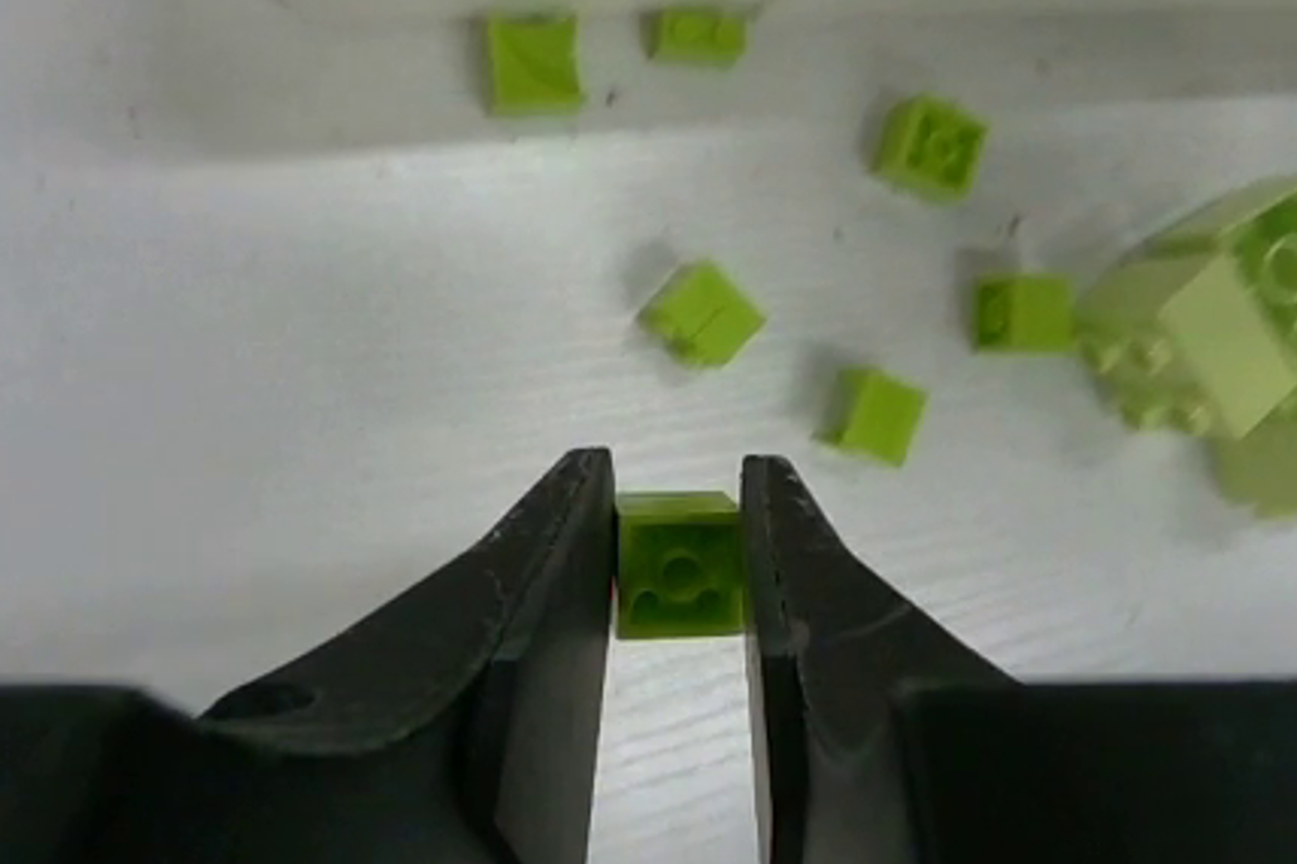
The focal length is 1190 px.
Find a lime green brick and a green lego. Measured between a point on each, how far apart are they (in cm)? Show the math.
Lime green brick: pixel (698, 316), depth ≈ 21.1 cm
Green lego: pixel (680, 544), depth ≈ 14.7 cm
Difference across the image ≈ 3.0 cm
Depth difference = 21.1 - 14.7 = 6.4 cm
Distance = √(difference across the image² + depth difference²) = √(3.0² + 6.4²) = 7.1 cm
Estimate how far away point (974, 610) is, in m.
0.24
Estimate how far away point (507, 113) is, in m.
0.21
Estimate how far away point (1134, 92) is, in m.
0.26
